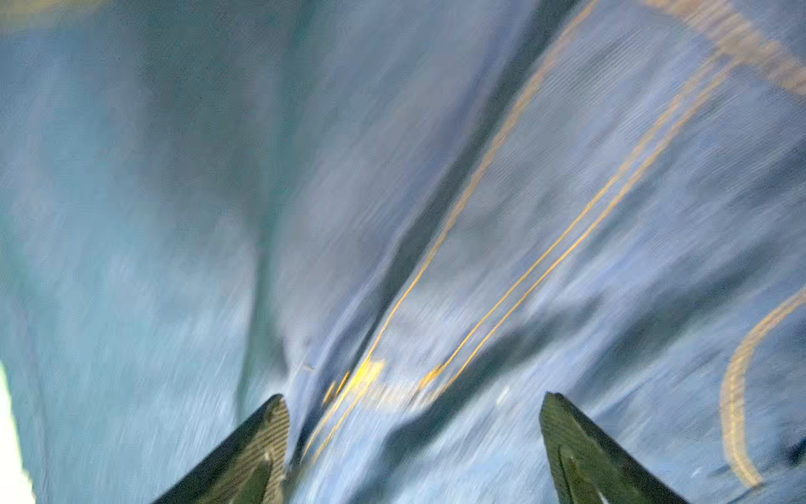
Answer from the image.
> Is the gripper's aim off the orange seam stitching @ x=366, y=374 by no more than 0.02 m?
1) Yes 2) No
2
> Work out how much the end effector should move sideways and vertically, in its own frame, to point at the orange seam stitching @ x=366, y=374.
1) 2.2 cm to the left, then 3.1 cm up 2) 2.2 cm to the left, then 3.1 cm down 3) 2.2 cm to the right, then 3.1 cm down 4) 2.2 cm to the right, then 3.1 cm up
2
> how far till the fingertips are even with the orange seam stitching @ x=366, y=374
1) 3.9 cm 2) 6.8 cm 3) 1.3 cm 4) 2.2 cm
1
